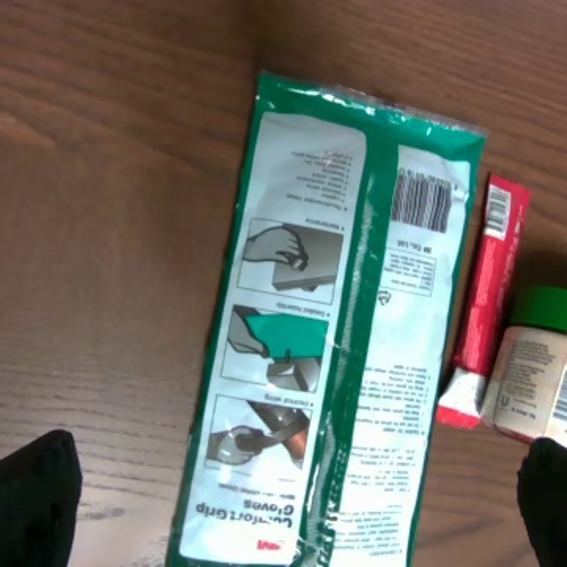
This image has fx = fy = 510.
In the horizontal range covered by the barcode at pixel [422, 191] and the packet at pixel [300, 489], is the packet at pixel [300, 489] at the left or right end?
left
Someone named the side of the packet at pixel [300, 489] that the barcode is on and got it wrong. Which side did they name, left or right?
left
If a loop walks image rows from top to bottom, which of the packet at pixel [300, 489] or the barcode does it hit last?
the packet
